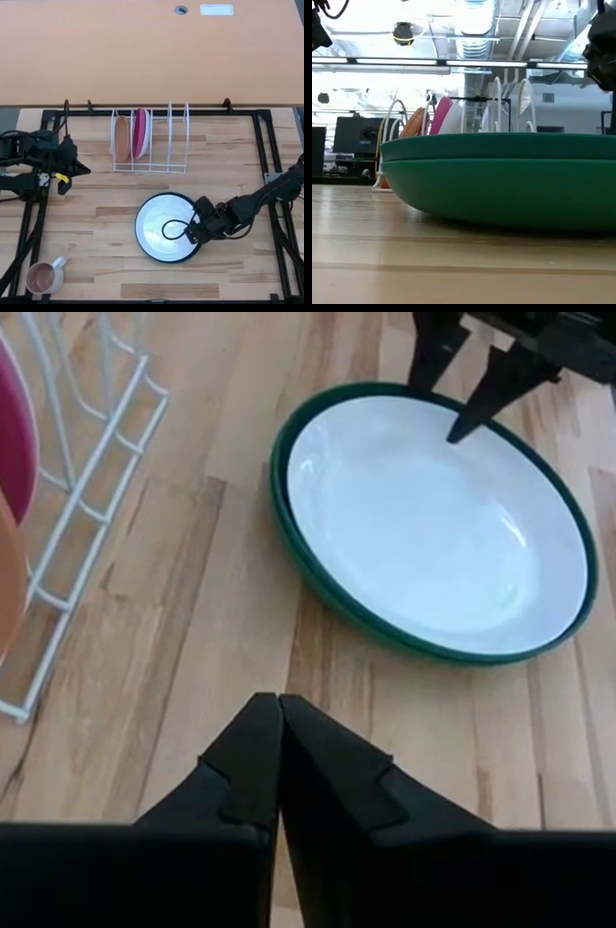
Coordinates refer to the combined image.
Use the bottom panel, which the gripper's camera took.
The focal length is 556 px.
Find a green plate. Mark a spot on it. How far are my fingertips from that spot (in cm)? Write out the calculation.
Where the fingertips would meet: pixel (277, 721), depth ≈ 11.0 cm
Green plate: pixel (577, 619), depth ≈ 38.1 cm
Ahead = object depth - fingertip depth = 38.1 - 11.0 = 27.1 cm
Right of the fingertips ≈ 23.3 cm
Down from the fingertips ≈ -2.3 cm
Total distance = √(ahead² + right² + down²) = √(27.1² + 23.3² + (-2.3)²) = 35.8 cm
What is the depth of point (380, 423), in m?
0.442
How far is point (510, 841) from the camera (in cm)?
3.5
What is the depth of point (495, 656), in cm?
36.0
